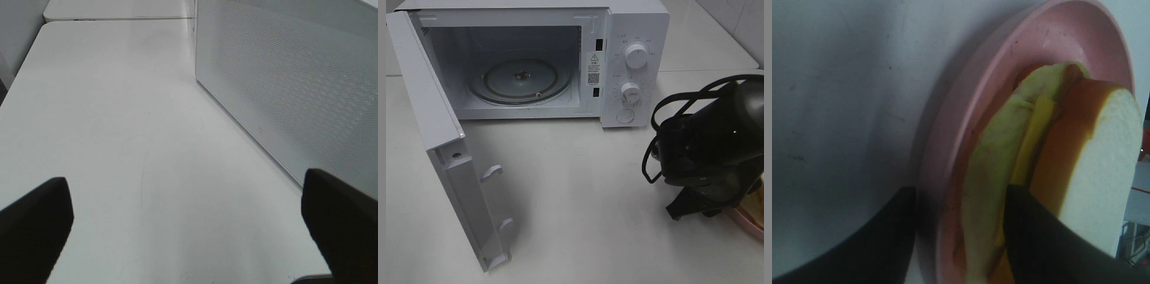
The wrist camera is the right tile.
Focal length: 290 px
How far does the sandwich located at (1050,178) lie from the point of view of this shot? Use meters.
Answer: 0.143 m.
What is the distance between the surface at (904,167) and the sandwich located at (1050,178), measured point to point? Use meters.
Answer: 0.070 m.
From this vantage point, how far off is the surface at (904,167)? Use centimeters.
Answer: 13.9 cm.
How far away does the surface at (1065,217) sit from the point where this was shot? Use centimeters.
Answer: 14.3 cm.
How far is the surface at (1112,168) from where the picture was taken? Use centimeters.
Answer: 17.3 cm.
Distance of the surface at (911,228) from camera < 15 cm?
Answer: Yes.
